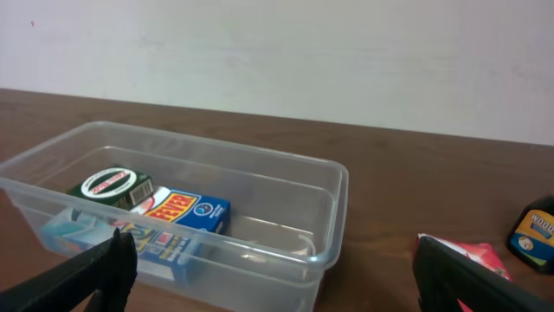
With pixel columns counted from the left edge, is the centre column minus the small bottle located at (531, 234)'s column negative or positive?
1) positive 2) negative
-> 2)
Taking the gripper as zero, is the small bottle located at (531, 234)'s sideways error toward the camera's left or right?
1) left 2) right
-> 2)
